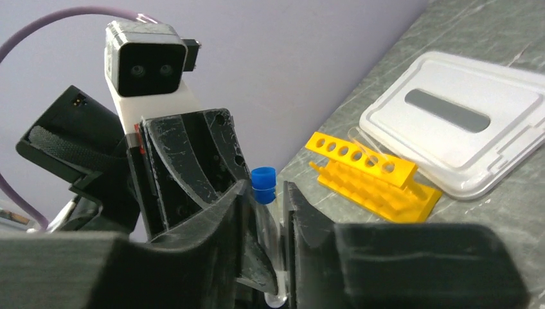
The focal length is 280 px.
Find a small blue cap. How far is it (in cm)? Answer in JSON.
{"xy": [263, 174], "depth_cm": 14.1}
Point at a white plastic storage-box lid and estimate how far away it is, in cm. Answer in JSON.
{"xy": [457, 117], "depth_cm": 45.1}
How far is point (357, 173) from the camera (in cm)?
52.7
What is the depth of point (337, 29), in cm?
65.2
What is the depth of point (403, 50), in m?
0.66
